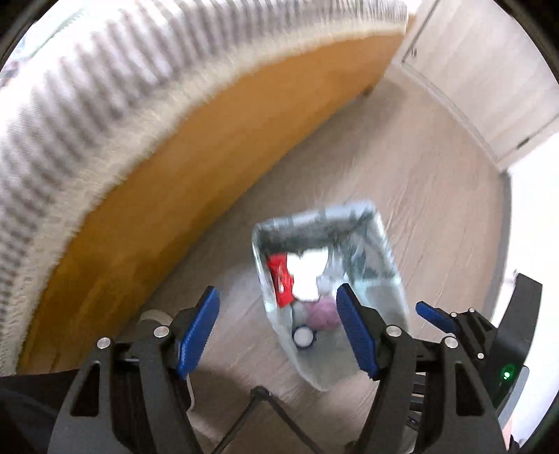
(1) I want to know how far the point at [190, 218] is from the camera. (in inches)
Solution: It's about 11.6 inches away.
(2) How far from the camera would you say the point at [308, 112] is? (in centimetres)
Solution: Somewhere near 34.7 centimetres.
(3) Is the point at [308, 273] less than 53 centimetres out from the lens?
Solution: Yes.
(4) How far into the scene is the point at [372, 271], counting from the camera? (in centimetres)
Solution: Close to 31.5 centimetres.
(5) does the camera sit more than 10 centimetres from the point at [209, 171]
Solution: Yes.
